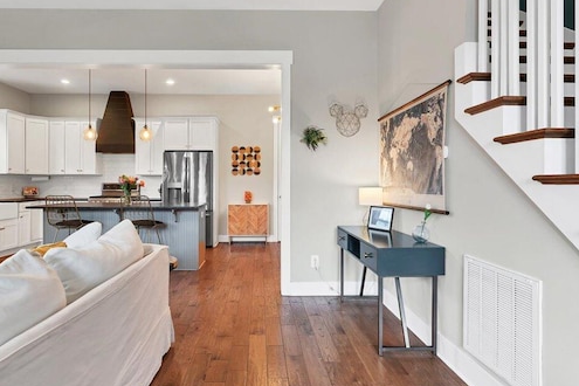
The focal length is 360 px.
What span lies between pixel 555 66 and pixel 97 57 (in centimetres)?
377

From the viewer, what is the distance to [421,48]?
2855 millimetres

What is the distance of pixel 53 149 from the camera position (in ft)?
22.4

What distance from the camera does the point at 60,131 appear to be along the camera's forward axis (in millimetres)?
6818

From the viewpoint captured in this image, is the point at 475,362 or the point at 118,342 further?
the point at 475,362

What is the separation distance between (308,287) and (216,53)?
2605 millimetres

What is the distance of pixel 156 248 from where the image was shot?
2476 mm

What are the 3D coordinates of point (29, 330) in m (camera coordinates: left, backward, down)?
(0.84, -1.13, 0.44)

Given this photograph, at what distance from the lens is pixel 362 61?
3.85 metres

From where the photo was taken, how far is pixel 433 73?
269 centimetres

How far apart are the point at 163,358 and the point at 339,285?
199 cm

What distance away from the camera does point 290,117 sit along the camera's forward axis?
3.80 metres

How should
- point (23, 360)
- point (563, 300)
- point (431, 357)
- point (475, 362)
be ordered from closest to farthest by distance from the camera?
point (23, 360), point (563, 300), point (475, 362), point (431, 357)

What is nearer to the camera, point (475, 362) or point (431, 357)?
point (475, 362)

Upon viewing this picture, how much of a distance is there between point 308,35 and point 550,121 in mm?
2577

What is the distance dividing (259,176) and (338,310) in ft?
14.3

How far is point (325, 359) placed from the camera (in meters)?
2.49

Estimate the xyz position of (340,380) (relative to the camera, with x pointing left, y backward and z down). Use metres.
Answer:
(-0.30, -2.24, 1.12)

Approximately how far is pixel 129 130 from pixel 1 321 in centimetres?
646

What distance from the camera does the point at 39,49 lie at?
3.53 metres

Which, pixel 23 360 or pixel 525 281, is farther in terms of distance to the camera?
pixel 525 281

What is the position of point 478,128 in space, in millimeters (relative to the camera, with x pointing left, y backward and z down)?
(-1043, -2099, -363)

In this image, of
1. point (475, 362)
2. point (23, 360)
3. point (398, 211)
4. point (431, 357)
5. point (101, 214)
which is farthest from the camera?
point (101, 214)
